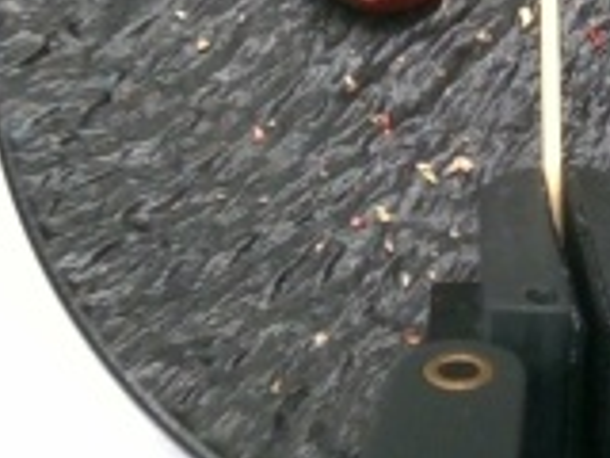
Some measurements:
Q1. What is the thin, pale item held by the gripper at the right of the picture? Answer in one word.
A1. Stick

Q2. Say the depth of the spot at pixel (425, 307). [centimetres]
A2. 12.9 centimetres.

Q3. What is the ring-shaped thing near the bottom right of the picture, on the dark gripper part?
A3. A brass-coloured ring around a hole

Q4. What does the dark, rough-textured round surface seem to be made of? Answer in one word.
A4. Slate

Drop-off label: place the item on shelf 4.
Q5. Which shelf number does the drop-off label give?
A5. The label gives shelf 4.

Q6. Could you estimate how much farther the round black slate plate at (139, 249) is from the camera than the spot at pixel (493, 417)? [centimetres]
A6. 6.7 centimetres.

